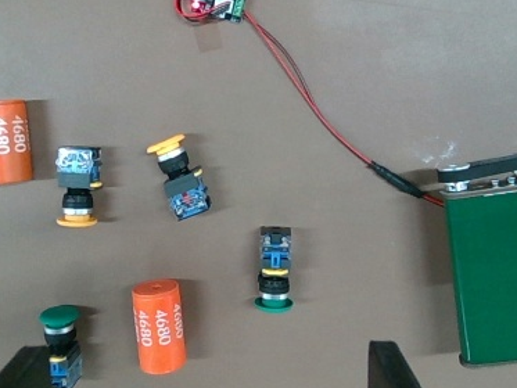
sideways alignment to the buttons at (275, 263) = Right: 36mm
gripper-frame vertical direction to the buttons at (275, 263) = Down
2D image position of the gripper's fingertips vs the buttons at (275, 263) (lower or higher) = Lower
